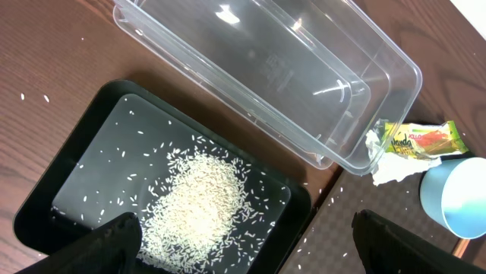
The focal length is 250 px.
Counting only the direction the gripper points, the black tray at (48, 229) is ahead of the jaw tips by 12.0 cm.
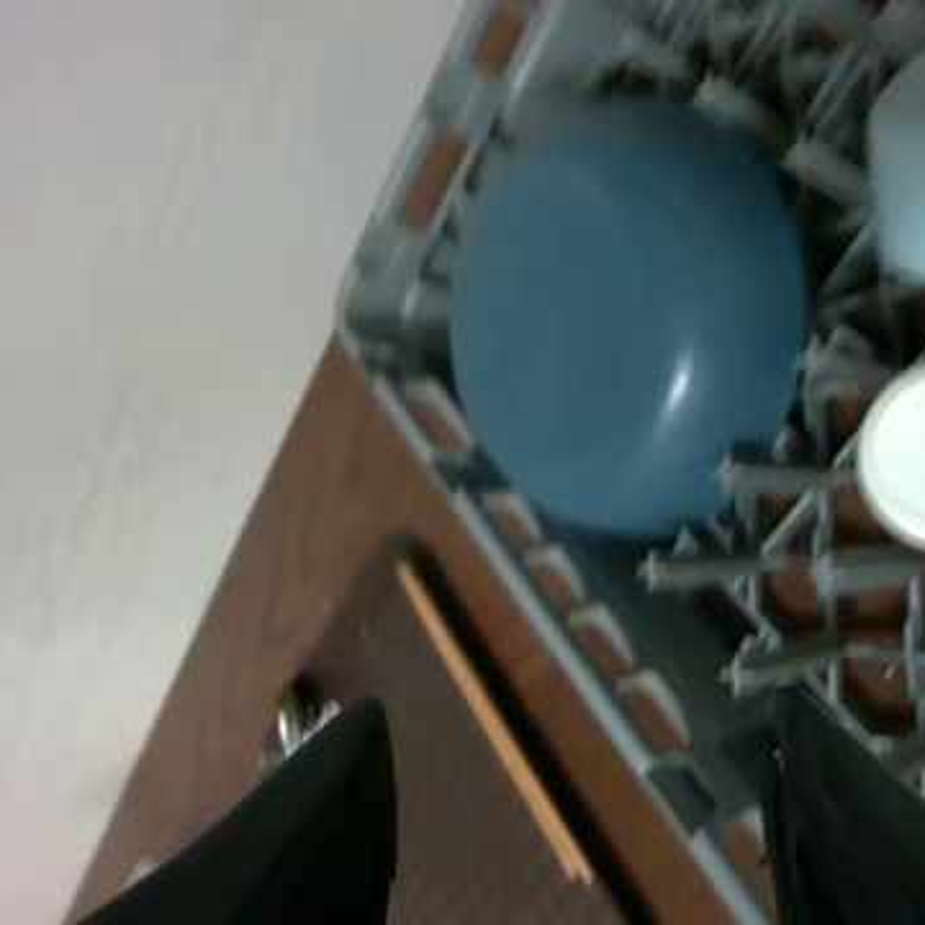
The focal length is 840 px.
Counting only the direction the gripper points, the light blue bowl at (630, 260) is ahead of the jaw tips by 25.0 cm.
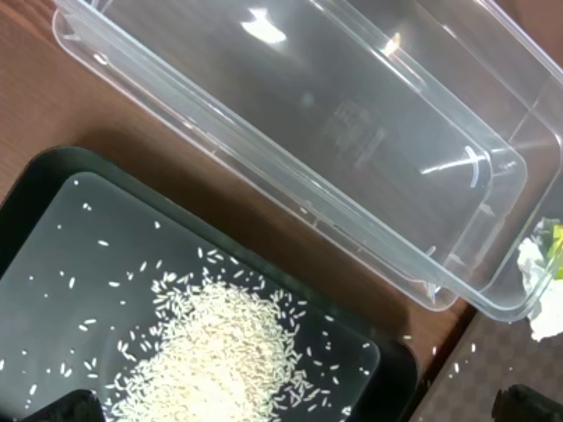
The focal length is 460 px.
Counting only the direction the gripper points, the black tray at (7, 315) is ahead of the jaw tips by 15.8 cm.
